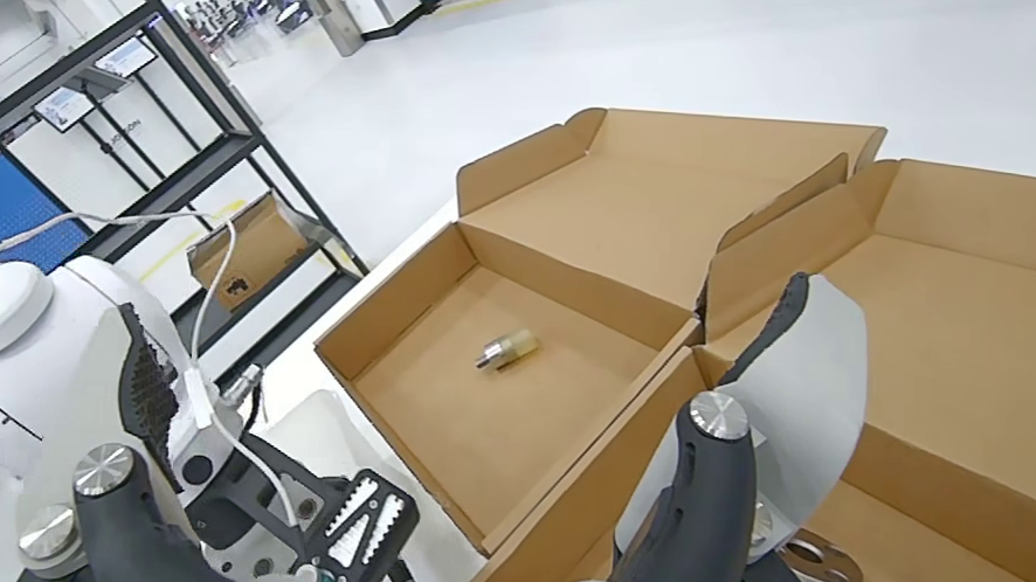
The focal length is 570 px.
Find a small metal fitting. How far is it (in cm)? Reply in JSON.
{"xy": [508, 350], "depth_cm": 51.6}
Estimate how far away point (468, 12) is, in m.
4.09
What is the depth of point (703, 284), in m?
0.38
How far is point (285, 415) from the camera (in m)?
0.61
